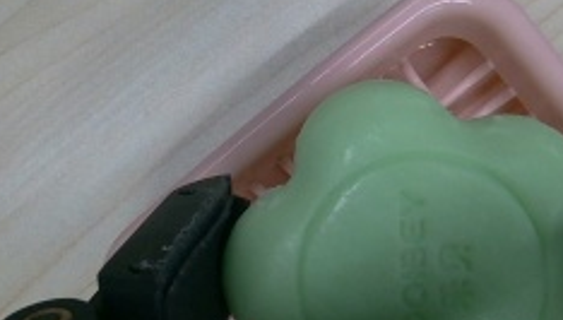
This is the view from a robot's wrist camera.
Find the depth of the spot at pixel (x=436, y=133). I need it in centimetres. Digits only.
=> 7.6
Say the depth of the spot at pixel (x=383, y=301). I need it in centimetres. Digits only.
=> 7.6
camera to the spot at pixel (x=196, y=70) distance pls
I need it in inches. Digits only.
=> 6.3
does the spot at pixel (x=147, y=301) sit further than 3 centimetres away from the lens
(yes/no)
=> yes
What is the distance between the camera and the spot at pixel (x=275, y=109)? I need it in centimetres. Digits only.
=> 12.4
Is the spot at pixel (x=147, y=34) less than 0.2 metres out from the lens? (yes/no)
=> yes
